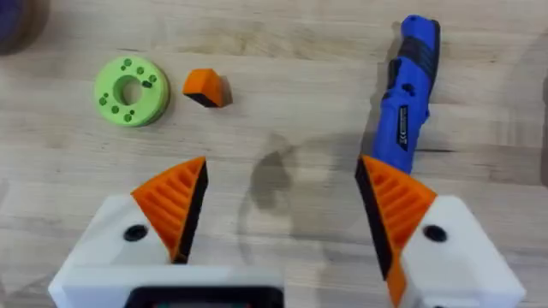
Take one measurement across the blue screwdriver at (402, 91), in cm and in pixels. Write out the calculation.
Real size ≈ 4.7 cm
Edges: (387, 88), (429, 98)
Size in pixels = √((429 - 387)² + (98 - 88)²) = 43 px
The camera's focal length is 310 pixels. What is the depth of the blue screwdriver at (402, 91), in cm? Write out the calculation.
Depth = focal length × real size / size in pixels = 310 × 4.7 / 43 = 33.9 cm
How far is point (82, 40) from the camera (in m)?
0.415
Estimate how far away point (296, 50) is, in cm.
39.8
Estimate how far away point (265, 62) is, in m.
0.400
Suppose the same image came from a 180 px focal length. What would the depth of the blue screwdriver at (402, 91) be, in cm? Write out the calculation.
Depth = focal length × real size / size in pixels = 180 × 4.7 / 43 = 19.7 cm
